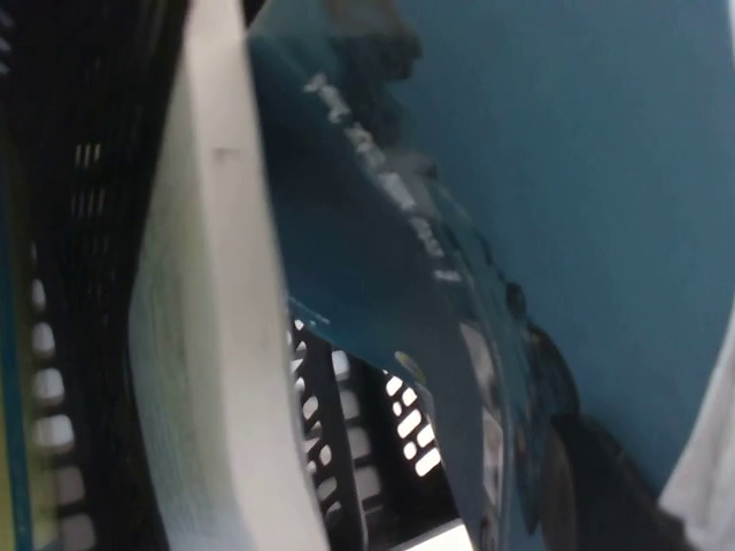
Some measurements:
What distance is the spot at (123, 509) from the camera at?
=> 29.7 centimeters
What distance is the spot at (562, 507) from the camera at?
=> 9.8 centimeters
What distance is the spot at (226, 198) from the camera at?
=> 14.6 centimeters
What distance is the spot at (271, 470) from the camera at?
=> 13.9 centimeters
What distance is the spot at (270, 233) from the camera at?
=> 14.9 centimeters
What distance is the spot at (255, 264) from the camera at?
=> 14.5 centimeters
